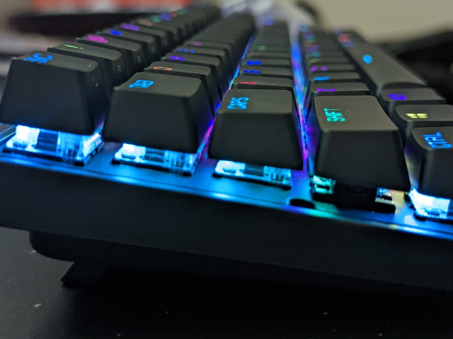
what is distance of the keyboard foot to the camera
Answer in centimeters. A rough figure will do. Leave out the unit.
9

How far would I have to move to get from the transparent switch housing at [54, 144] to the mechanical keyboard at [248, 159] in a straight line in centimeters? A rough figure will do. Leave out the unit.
3

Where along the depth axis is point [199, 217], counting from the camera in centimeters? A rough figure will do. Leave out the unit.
9

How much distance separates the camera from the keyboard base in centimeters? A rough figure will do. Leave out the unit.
9

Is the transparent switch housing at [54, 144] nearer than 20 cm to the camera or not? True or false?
True

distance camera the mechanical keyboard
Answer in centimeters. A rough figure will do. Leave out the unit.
9

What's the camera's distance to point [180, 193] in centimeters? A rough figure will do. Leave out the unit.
9

